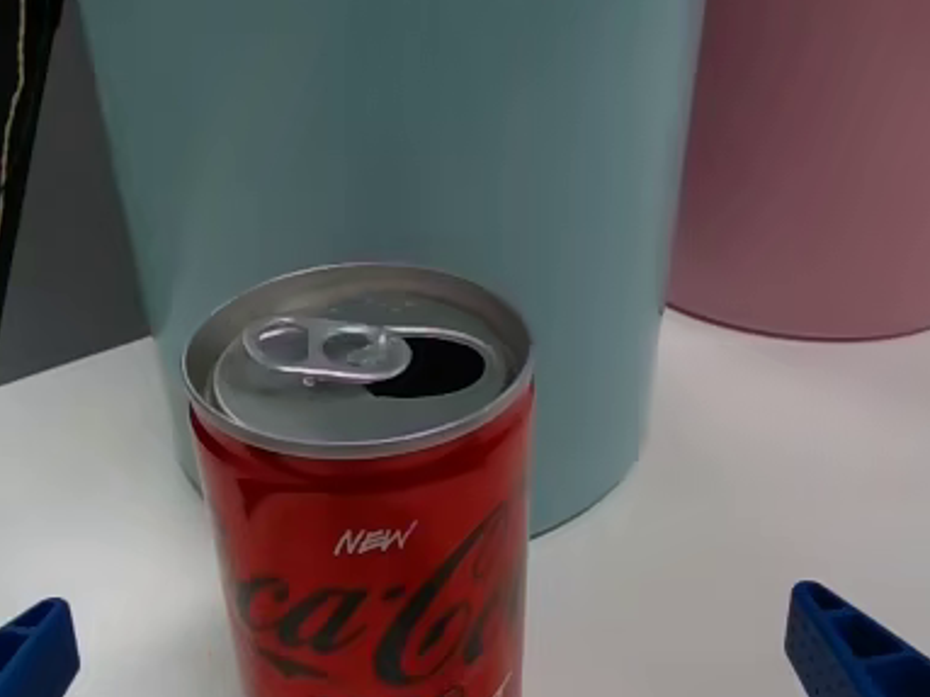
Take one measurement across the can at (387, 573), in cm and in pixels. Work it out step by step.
Physical span ~ 4.7 cm
Opposite edges: (224, 573), (523, 573)
Span in the image = 523 - 224 = 299 px
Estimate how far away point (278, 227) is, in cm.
20.0
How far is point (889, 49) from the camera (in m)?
0.28
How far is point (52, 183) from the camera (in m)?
2.94
